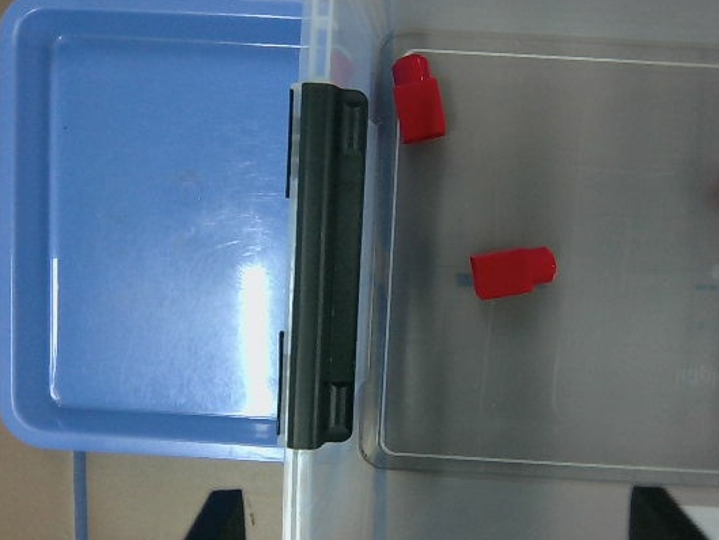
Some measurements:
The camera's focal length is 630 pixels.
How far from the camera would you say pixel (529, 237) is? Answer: About 464 mm.
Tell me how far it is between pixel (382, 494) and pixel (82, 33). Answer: About 417 mm.
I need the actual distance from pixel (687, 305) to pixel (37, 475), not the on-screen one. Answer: About 523 mm.
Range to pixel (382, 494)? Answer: About 491 mm.
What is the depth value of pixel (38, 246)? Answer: About 490 mm.
